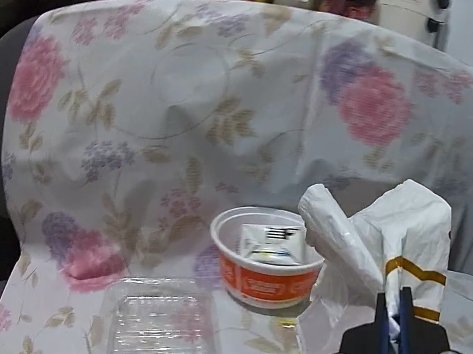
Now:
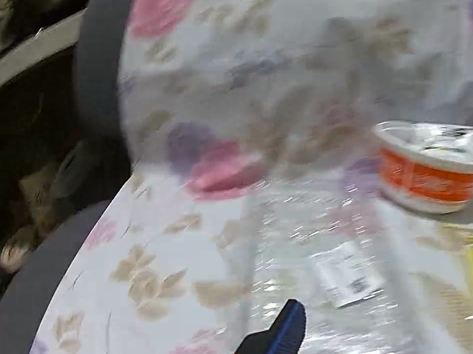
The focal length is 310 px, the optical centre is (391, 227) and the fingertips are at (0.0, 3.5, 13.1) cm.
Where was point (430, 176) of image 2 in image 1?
[258, 280]
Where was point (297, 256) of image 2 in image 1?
out of view
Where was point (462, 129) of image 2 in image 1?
[289, 229]
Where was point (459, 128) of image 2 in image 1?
[287, 227]
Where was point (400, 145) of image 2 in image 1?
[226, 251]
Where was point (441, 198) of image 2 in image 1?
[273, 299]
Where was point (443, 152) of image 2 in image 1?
[268, 257]
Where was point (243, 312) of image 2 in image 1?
out of view
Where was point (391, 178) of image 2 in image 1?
[226, 277]
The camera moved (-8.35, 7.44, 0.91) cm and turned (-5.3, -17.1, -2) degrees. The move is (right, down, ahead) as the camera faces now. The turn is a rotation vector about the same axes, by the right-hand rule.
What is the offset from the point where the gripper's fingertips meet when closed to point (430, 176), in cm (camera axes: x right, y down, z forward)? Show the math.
Match in image 1: (258, 280)
Lens distortion: too large to triangulate
Depth ≈ 30.9 cm
Right of the camera = (x − centre x) × depth / focal length = (430 − 391) × 30.9 / 310 = 3.9 cm
Down from the camera = (y − centre y) × depth / focal length = (176 − 227) × 30.9 / 310 = -5.1 cm
From the fingertips = (right, down, depth) − fingertips = (3.9, -5.1, 30.9) − (0.0, 3.5, 13.1) = (3.9, -8.6, 17.8) cm
Is that point where the fingertips would close? no
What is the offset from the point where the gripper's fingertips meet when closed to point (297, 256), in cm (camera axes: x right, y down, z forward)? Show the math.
Match in image 1: out of view, so can't triangulate
Depth ≈ 26.1 cm
Right of the camera ≈ -8.2 cm
Down from the camera ≈ 2.5 cm
From the fingertips = (right, down, depth) − fingertips = (-8.2, 2.5, 26.1) − (0.0, 3.5, 13.1) = (-8.2, -1.0, 13.0) cm
Is that point where the fingertips would close? no
